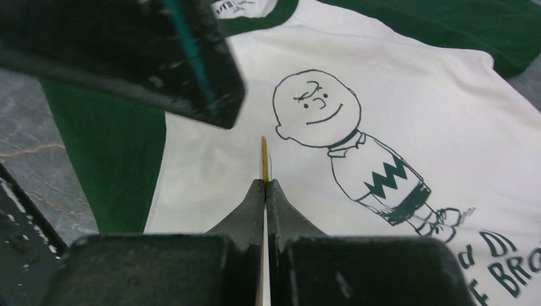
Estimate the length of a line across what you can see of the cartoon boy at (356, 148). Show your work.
Real size: about 20.9 cm
Edge pixels: (281, 82), (454, 236)
Apparent size = sqrt((454 - 281)^2 + (236 - 82)^2) = 232 px
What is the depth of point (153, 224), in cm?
20.1
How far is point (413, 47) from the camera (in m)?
0.323
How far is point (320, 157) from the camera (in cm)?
25.9
